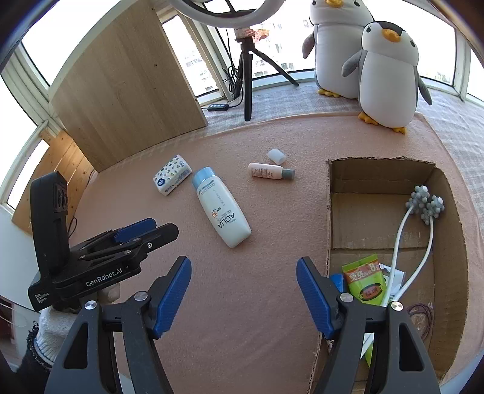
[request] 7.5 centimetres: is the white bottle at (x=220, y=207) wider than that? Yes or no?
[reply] no
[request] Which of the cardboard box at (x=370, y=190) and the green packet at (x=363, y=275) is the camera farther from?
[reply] the cardboard box
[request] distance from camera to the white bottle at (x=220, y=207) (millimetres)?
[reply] 259 millimetres
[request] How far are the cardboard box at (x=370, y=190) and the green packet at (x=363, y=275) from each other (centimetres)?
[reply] 11.6 centimetres
